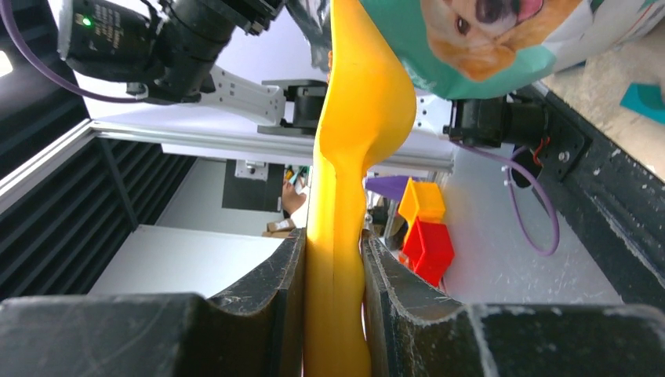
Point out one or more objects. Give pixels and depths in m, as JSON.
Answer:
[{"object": "scoop", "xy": [346, 197], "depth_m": 0.135}]

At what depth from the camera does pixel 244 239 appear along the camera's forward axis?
10.557 feet

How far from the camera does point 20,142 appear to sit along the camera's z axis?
196.2 centimetres

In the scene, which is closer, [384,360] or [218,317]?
[218,317]

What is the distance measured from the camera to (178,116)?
2.674 ft

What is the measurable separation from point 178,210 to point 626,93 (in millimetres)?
3760

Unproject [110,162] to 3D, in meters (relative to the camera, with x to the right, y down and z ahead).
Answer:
(-1.849, -0.244, 2.727)

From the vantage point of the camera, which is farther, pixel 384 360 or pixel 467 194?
pixel 467 194

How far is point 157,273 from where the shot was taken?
109.67 inches

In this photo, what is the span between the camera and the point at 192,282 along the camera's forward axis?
276.0cm

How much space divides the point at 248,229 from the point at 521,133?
124.86 inches

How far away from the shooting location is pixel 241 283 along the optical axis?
0.086 m

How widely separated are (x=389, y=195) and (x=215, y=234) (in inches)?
92.54

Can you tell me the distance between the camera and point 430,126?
1.610 feet

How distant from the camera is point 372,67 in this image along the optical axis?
14.9cm

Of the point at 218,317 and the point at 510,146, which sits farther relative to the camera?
the point at 510,146

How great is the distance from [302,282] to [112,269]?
10.878 feet

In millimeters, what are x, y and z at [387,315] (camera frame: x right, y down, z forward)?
(10, 26, 71)
